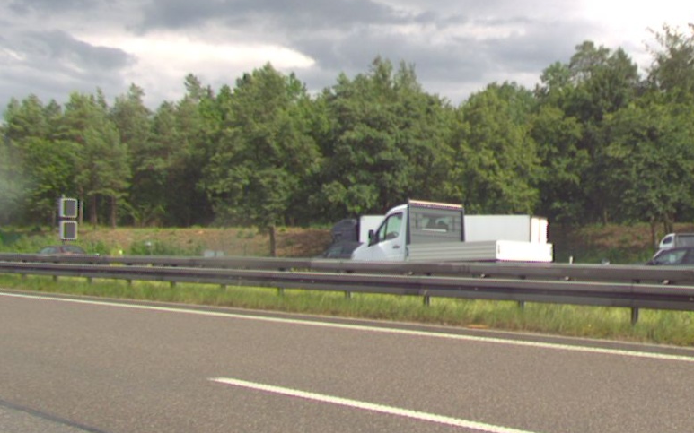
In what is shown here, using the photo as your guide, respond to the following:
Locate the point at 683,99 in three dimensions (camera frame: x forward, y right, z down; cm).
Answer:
(6503, 2543, -863)

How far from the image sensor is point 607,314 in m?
14.1

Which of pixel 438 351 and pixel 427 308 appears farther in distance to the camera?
pixel 427 308

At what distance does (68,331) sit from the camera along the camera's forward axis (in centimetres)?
1486

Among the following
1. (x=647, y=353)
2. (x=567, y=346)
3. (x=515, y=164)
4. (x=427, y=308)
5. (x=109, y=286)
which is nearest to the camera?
(x=647, y=353)

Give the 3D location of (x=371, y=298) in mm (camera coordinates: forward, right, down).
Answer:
(16312, 474, 1440)

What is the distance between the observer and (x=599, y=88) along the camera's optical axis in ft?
238

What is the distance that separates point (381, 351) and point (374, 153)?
59.5m

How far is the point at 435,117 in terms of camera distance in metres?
78.7

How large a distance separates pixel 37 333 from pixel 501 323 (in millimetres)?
7296

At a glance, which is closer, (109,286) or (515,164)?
(109,286)

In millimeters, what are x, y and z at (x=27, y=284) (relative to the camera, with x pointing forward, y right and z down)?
(25603, -8474, 1791)

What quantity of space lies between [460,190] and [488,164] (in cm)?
274

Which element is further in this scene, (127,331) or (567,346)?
(127,331)

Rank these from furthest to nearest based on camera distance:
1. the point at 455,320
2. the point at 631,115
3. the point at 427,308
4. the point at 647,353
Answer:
the point at 631,115, the point at 427,308, the point at 455,320, the point at 647,353

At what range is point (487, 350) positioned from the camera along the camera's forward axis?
1072 centimetres

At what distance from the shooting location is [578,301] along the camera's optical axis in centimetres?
1204

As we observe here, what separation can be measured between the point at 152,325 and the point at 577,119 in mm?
61944

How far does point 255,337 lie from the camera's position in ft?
42.7

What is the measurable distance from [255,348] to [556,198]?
62208 mm

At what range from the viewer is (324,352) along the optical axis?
1107 centimetres

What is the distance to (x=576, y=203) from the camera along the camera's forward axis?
226 ft

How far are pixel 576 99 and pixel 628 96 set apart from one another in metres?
4.40
